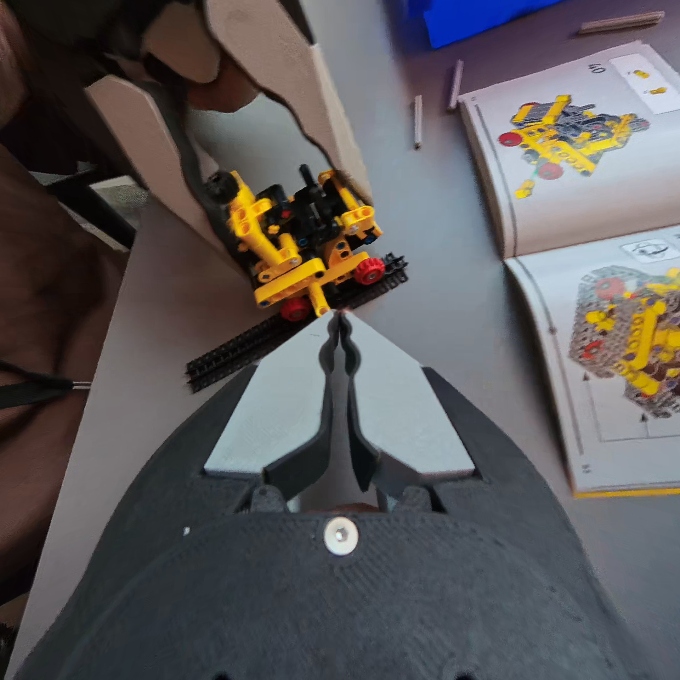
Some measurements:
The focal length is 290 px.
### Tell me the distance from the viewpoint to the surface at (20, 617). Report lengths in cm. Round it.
24 cm.

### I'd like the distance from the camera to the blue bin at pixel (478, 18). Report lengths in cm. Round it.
19 cm.

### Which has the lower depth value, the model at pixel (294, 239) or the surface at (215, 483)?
The surface at (215, 483).

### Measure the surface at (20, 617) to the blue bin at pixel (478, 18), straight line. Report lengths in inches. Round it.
23 in.

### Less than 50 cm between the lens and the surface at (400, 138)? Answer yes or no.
Yes.

